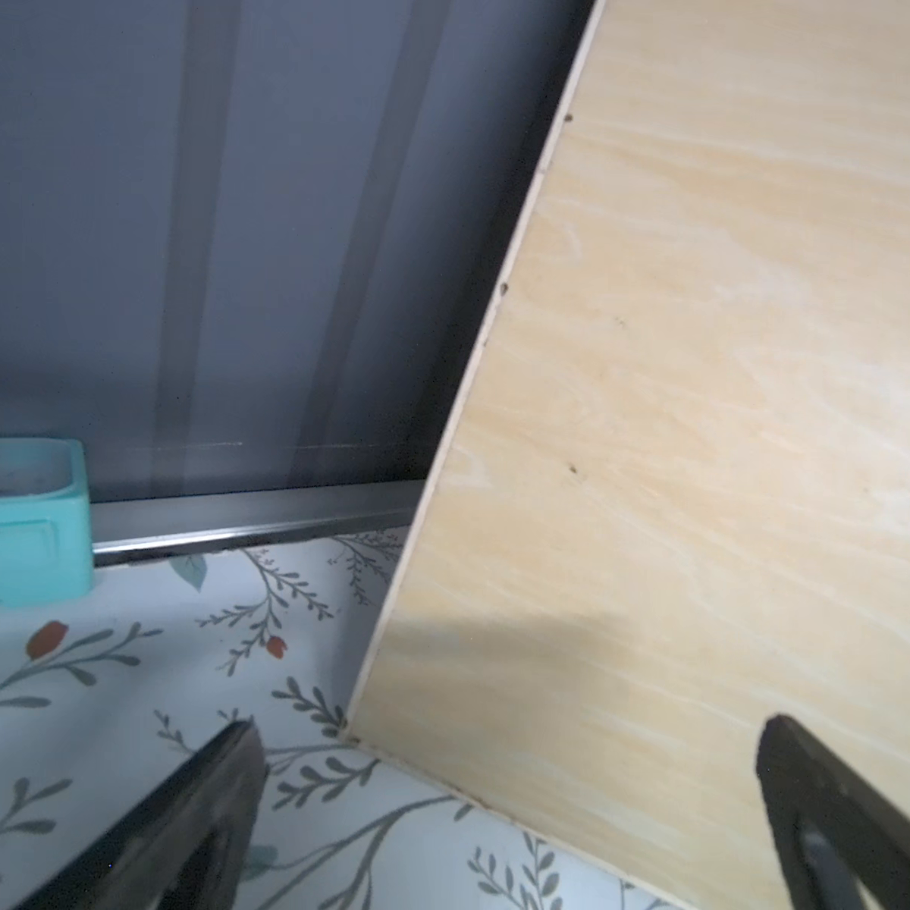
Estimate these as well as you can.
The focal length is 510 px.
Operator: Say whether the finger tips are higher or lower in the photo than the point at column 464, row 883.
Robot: higher
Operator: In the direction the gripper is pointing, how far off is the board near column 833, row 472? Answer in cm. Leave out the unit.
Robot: 6.0
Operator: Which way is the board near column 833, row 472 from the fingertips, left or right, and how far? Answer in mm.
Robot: right by 89
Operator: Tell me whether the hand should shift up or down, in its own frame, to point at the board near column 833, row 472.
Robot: up
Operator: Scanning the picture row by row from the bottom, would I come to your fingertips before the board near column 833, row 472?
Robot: yes
